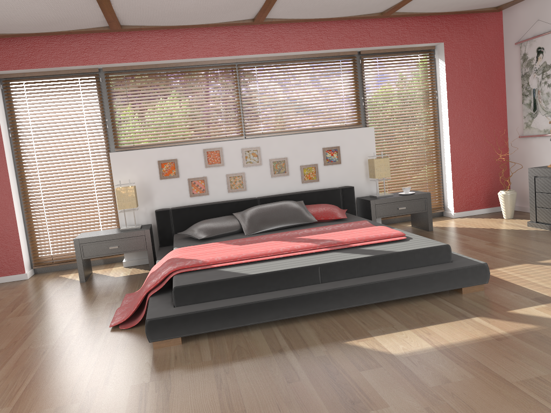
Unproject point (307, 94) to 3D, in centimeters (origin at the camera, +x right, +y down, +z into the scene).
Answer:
(37, -129, 553)

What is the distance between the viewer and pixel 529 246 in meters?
4.16

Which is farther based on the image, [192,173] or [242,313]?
[192,173]

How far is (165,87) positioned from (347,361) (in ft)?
12.6

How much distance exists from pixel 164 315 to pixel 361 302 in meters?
1.19

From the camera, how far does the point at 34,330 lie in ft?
10.7

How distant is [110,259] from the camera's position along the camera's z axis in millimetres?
5278

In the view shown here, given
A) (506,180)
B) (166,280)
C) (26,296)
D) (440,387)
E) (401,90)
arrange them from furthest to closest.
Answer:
(401,90), (506,180), (26,296), (166,280), (440,387)

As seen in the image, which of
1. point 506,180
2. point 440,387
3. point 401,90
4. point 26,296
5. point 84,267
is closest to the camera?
point 440,387

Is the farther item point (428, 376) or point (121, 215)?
point (121, 215)

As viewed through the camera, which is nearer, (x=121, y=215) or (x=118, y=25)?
(x=118, y=25)

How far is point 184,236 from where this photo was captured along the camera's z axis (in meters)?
4.65

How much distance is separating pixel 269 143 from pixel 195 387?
3.38m

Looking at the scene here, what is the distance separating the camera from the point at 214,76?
530 centimetres

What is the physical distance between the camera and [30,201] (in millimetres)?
5042

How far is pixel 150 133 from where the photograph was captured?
17.1 feet

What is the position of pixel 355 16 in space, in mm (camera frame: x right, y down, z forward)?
(849, -2015, 5069)

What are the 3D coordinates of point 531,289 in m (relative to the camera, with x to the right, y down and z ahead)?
(1.65, 0.53, 3.08)

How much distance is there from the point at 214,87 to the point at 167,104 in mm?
559

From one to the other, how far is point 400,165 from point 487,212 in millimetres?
1252

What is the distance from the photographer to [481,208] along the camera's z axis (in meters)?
5.94

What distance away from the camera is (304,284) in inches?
119

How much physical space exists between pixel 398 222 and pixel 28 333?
4.25 m
